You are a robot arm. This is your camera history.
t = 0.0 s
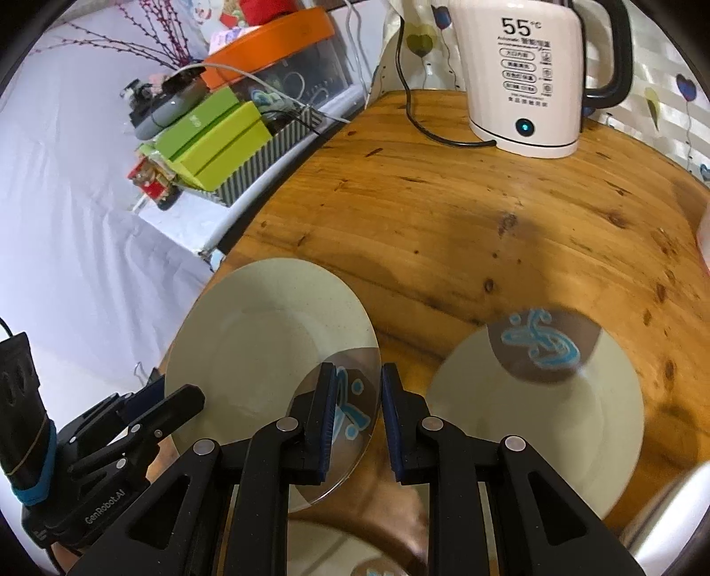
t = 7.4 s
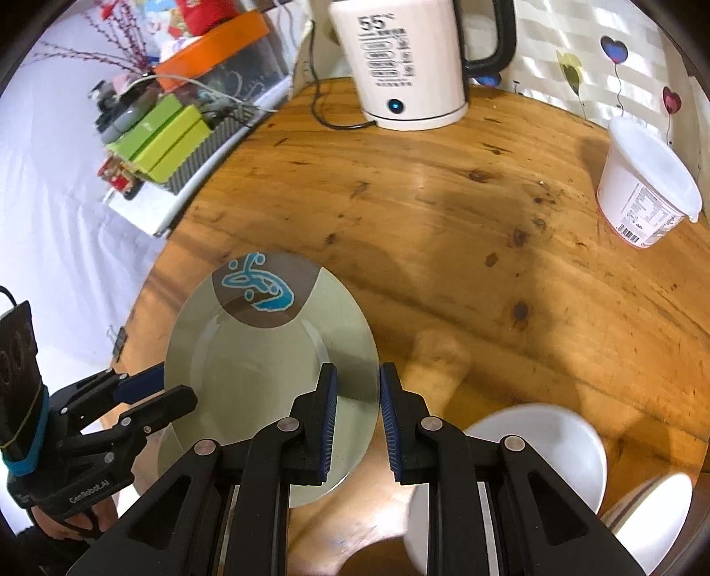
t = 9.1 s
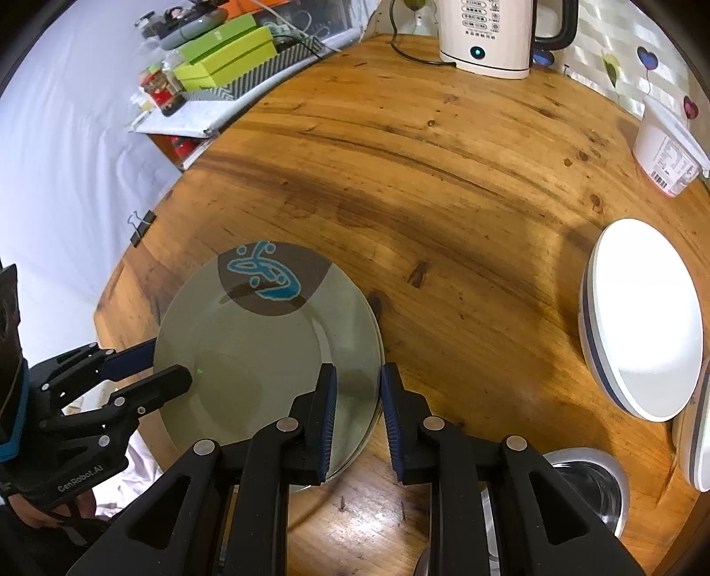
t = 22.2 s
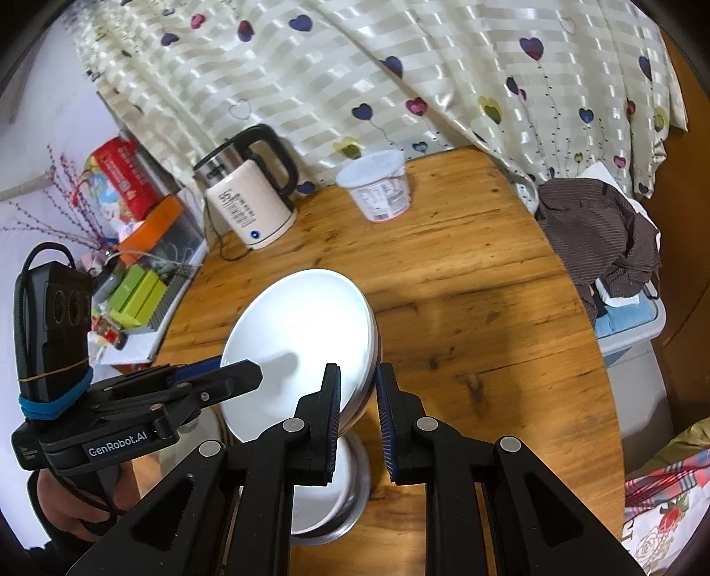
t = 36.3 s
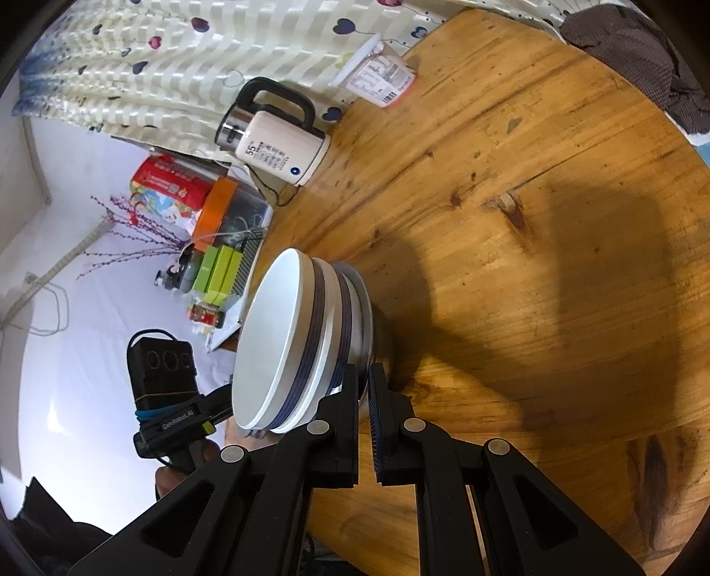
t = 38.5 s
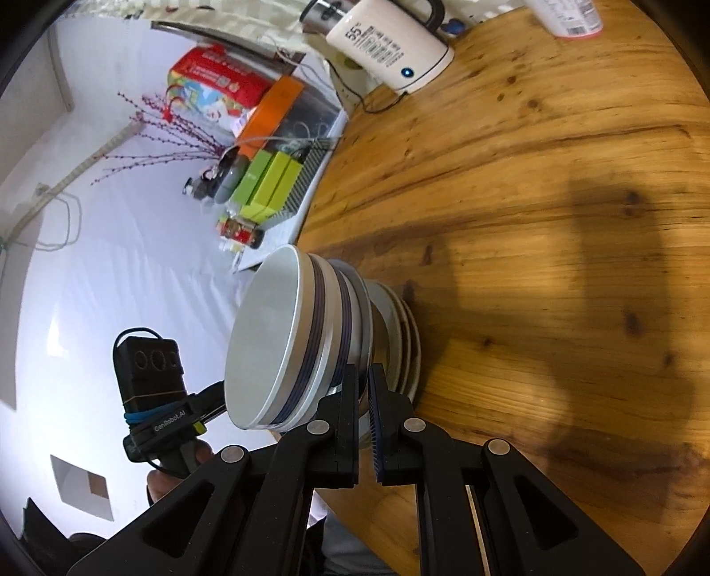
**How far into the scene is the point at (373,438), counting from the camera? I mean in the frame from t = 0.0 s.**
That's 6.3 inches.

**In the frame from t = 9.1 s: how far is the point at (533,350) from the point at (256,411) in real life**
Somewhere around 6.7 inches.

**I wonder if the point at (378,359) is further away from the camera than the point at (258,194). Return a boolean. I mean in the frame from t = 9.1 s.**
False

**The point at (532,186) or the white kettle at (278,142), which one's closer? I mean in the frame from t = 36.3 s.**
Pretty sure it's the point at (532,186).

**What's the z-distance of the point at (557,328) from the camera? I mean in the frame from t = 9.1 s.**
Approximately 5.5 inches.

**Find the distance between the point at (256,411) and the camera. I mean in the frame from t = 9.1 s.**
Its depth is about 5.5 inches.

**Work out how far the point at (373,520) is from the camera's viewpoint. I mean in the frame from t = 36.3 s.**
The camera is 5.5 inches from the point at (373,520).

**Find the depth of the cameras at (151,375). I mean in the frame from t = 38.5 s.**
8.0 inches from the camera.

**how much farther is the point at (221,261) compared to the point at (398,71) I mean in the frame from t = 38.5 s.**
That's about 32.4 inches.

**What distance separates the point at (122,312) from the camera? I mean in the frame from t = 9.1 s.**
About 9.2 inches.

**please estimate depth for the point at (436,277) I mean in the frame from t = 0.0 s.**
I'd estimate 7.7 inches.

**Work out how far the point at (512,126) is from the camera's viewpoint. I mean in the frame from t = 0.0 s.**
Maybe 7.9 inches.

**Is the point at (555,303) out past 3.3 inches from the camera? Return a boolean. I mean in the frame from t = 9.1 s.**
True

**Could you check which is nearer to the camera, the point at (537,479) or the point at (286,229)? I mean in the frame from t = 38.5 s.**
The point at (537,479) is closest.

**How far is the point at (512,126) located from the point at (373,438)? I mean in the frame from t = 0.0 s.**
It comes to 12.1 inches.

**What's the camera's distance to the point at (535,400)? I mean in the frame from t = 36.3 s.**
3.8 inches or so.

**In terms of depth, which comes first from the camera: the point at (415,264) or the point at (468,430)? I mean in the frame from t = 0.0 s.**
The point at (468,430), I think.

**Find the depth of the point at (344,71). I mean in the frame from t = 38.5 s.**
Close to 19.1 inches.

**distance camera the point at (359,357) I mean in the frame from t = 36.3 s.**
It's roughly 5.0 inches from the lens.

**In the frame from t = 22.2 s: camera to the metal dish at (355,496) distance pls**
Approximately 6.7 inches.

